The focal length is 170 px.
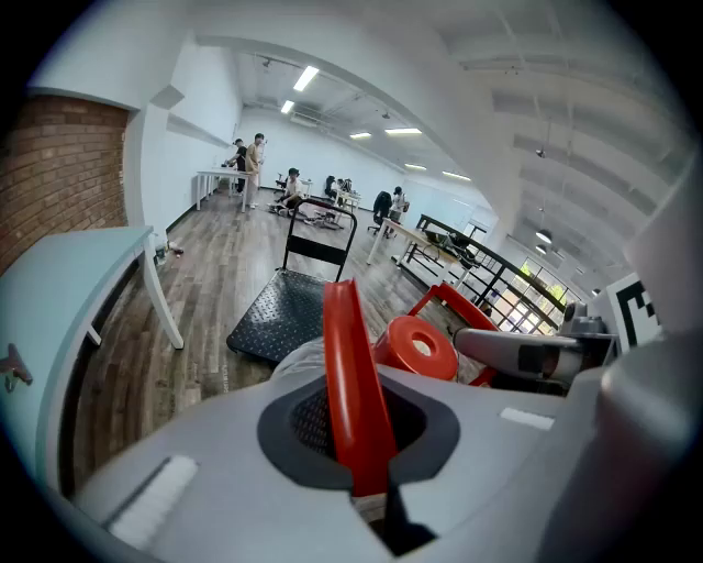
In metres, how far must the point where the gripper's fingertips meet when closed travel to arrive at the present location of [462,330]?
0.094

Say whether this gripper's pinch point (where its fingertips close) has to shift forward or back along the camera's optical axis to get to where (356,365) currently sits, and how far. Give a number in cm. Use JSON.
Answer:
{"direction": "back", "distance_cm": 3.9}

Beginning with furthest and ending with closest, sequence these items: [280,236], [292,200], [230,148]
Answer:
1. [230,148]
2. [292,200]
3. [280,236]

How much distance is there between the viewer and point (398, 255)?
10.345ft

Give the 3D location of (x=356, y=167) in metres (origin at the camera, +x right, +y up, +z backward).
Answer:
(0.247, 4.634, -5.982)

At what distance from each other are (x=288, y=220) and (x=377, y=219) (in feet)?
7.290

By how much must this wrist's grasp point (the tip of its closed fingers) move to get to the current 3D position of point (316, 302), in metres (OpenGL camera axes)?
(-0.260, -0.110, -1.115)

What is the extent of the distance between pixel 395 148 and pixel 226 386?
8.136m

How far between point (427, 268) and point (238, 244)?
277.8cm

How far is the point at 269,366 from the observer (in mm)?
864

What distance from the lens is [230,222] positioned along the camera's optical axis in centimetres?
226.0

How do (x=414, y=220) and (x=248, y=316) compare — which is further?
(x=414, y=220)

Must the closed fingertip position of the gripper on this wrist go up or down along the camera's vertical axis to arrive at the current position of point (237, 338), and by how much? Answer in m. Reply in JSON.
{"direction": "down", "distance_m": 0.257}

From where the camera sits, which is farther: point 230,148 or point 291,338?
point 230,148

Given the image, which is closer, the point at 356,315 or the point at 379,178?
the point at 356,315

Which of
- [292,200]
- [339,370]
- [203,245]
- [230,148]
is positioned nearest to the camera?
[339,370]

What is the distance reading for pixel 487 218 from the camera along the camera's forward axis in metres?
4.954

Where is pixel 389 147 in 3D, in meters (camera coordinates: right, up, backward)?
(1.598, 5.474, -5.626)

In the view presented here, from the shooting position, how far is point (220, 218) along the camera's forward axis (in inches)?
90.13

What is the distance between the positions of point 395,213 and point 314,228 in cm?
224.8

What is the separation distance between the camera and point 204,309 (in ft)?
3.210

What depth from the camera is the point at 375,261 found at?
8.948ft

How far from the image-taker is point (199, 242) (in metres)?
1.581

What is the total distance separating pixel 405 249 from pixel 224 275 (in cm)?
261.5

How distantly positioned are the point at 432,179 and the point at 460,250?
5963 millimetres

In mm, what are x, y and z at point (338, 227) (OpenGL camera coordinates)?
(-259, 1220, -3616)

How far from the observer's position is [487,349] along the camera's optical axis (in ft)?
0.333
